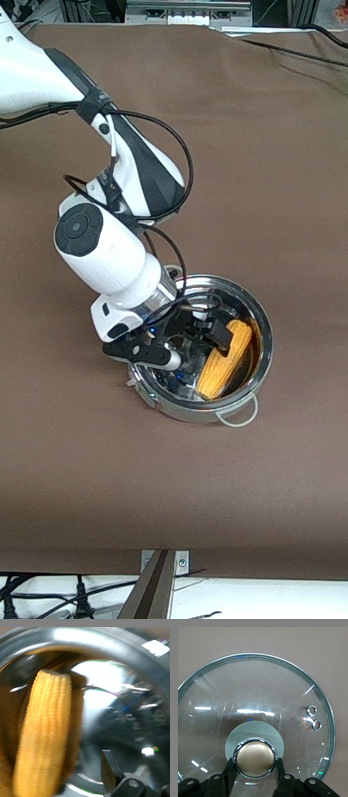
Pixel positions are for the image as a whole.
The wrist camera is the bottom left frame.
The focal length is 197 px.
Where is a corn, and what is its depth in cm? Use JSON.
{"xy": [44, 734], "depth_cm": 19.8}
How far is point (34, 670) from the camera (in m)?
0.199
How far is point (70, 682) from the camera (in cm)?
20.3
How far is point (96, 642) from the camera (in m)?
0.133
